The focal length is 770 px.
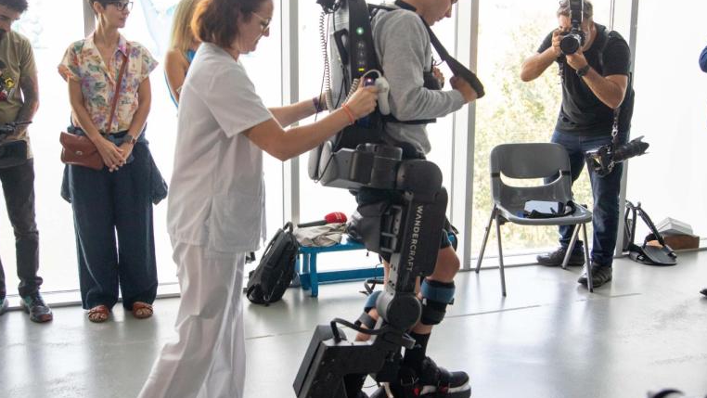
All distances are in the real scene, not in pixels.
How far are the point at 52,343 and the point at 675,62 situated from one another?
4.36 m

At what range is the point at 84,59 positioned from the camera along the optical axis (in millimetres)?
3659

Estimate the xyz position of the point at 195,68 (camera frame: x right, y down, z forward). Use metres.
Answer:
(-0.44, -0.36, 2.11)

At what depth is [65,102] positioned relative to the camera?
4044mm

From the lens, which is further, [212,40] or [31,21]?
[31,21]

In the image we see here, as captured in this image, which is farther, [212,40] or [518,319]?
[518,319]

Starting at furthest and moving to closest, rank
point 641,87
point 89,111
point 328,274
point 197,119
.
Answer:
point 641,87 → point 328,274 → point 89,111 → point 197,119

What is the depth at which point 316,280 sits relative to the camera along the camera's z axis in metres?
4.29

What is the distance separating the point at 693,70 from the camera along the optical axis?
213 inches

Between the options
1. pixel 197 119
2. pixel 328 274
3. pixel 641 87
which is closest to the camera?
pixel 197 119

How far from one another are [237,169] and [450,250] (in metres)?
0.88

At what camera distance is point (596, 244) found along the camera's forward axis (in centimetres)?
465

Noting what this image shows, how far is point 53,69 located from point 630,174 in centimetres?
376

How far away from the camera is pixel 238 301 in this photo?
2459 mm

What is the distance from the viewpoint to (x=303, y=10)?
4336mm

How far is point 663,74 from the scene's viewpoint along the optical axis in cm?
532

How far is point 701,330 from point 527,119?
74.0 inches

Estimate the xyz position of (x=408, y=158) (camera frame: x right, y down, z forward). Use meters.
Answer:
(0.18, -0.13, 2.50)

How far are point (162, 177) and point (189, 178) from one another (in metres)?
1.89

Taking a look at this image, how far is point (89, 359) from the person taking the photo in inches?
129

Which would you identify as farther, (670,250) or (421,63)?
(670,250)

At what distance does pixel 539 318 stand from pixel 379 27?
2.09 m

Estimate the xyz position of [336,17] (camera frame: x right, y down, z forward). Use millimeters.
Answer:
(-53, -556, 2341)
